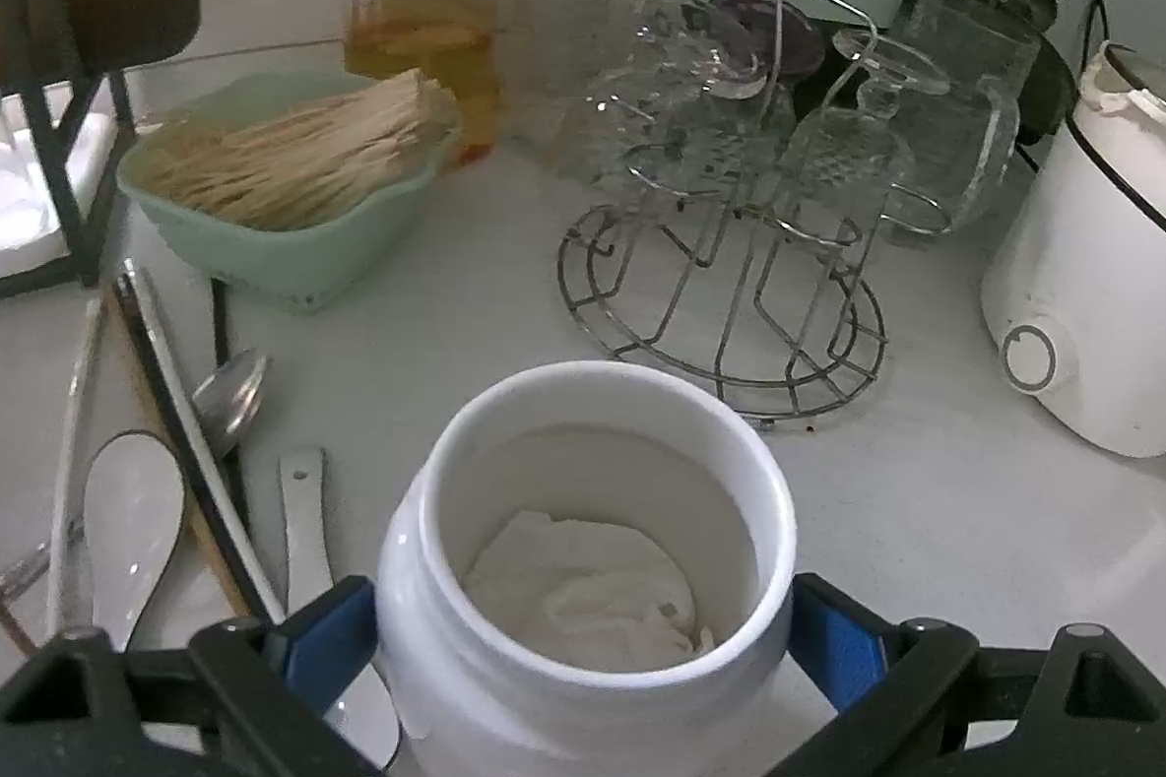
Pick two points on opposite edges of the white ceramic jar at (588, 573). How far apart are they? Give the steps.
Real span ≈ 6.8 cm
Edges: (378, 573), (792, 573)
Span in the image = 792 - 378 = 414 px
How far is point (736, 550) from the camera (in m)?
0.136
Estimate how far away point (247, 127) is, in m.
0.321
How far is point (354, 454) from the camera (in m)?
0.273
